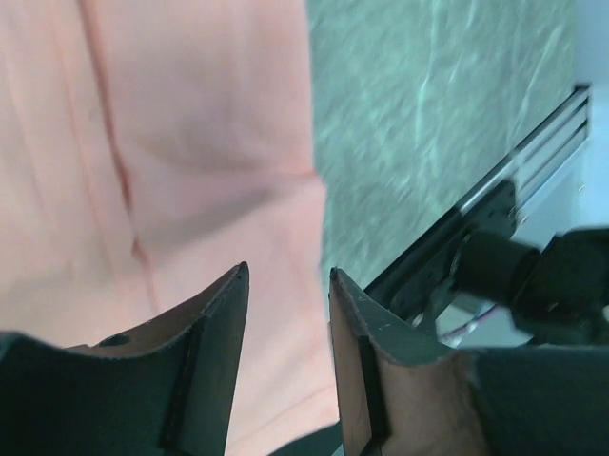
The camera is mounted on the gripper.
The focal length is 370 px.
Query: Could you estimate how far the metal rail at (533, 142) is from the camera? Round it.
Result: about 16 in
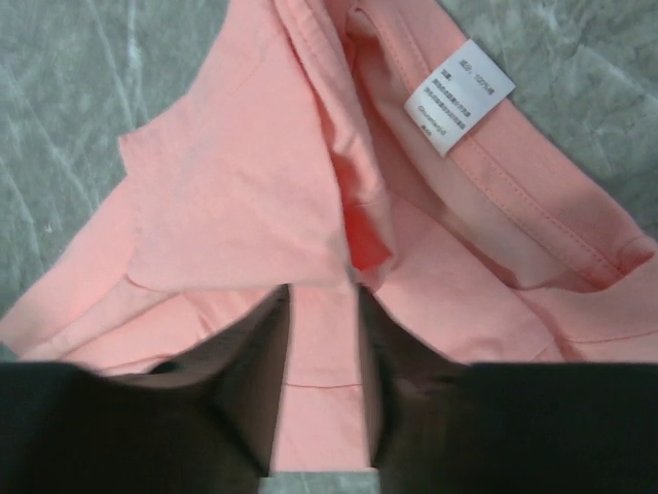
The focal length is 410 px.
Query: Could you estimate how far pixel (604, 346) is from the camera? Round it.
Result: about 6 in
